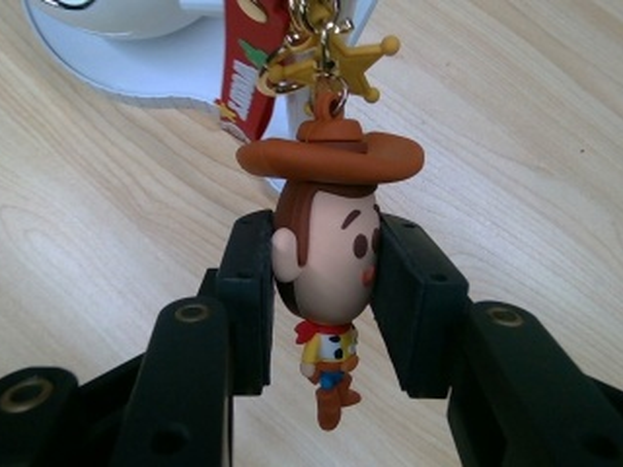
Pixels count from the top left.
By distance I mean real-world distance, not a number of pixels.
1. Tell me how far it is between point (123,378) and point (51,133).
23.6 cm.
2. I need to know: is point (509,232) over 30 cm from the camera?
No.
3. Work out how far point (265,261) is from point (509,232).
20.8 cm.
4. Is point (265,261) less than 20 cm away from where the picture was taken?
Yes.
5. Determine the distance from point (437,405) to point (444,310).
19.2 cm.
6. What's the range from the camera to point (437,405)?
24.2 cm.
7. So how far away from us is point (419,63) in this picture?
25.8 cm.
8. Tell me the distance between the camera and point (444,310).
7.6 cm.
